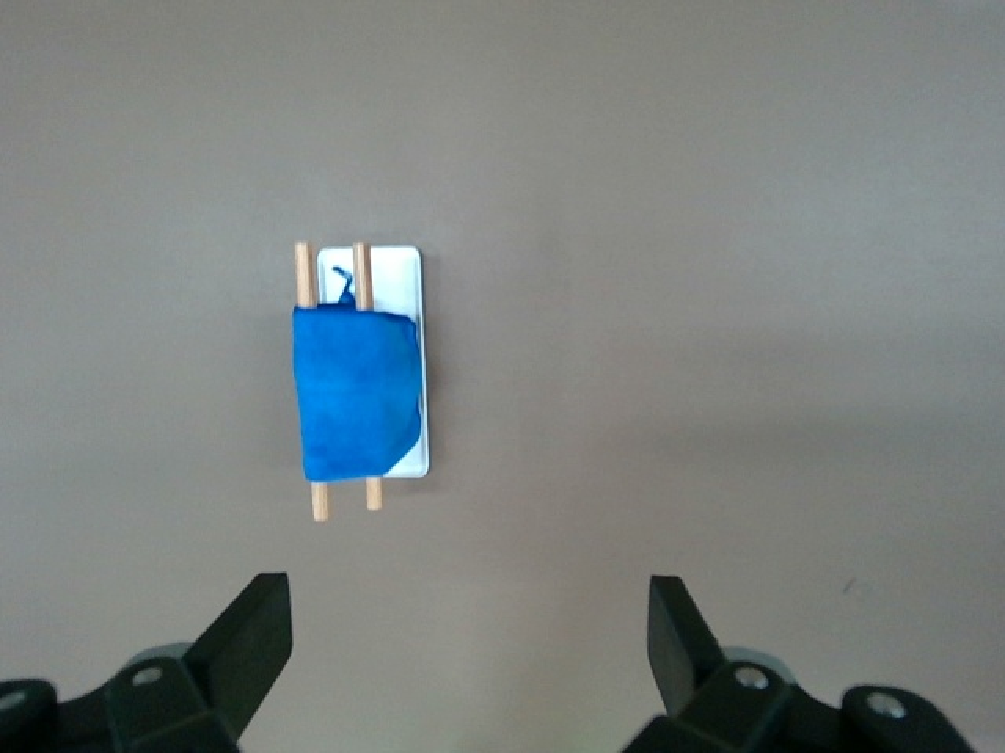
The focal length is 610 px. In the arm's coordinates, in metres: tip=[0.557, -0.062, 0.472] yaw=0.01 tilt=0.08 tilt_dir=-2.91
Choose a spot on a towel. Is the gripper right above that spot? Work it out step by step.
Towel: pixel (358, 396)
Where the gripper would land: (532, 394)
Offset right in the image ≈ -0.144 m
Offset up in the image ≈ 0.015 m
Image right, in the arm's axes = (cos(yaw), sin(yaw)) = (cos(0.01), sin(0.01)) = (1.000, 0.010)
Image up, in the arm's axes = (-sin(yaw), cos(yaw)) = (-0.010, 1.000)
Move = offset right * image right + offset up * image up = -0.144 * (1.000, 0.010) + 0.015 * (-0.010, 1.000) = (-0.144, 0.014) m
New position = tip + move = (0.557, -0.062) + (-0.144, 0.014) = (0.413, -0.048) m
Length of the move = sqrt((-0.144)^2 + 0.014^2) = 0.145 m
Lined up (within 0.02 m)? 0.145 >= 0.02, so no
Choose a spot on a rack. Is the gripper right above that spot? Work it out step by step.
Rack: pixel (363, 278)
Where the gripper would land: (532, 394)
Offset right in the image ≈ -0.140 m
Offset up in the image ≈ 0.116 m
Image right, in the arm's axes = (cos(yaw), sin(yaw)) = (cos(0.01), sin(0.01)) = (1.000, 0.010)
Image up, in the arm's axes = (-sin(yaw), cos(yaw)) = (-0.010, 1.000)
Move = offset right * image right + offset up * image up = -0.140 * (1.000, 0.010) + 0.116 * (-0.010, 1.000) = (-0.141, 0.115) m
New position = tip + move = (0.557, -0.062) + (-0.141, 0.115) = (0.416, 0.053) m
Length of the move = sqrt((-0.141)^2 + 0.115^2) = 0.182 m
Lined up (within 0.02 m)? 0.182 >= 0.02, so no
